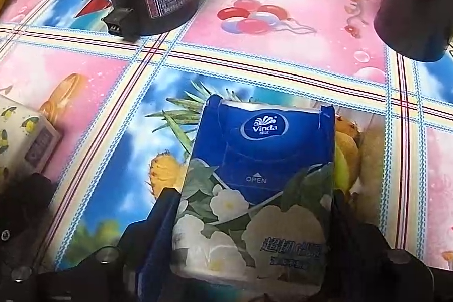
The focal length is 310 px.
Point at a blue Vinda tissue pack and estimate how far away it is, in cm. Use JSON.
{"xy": [251, 222], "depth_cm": 9.8}
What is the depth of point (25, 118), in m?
0.122
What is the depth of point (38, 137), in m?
0.125
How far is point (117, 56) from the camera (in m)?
0.182
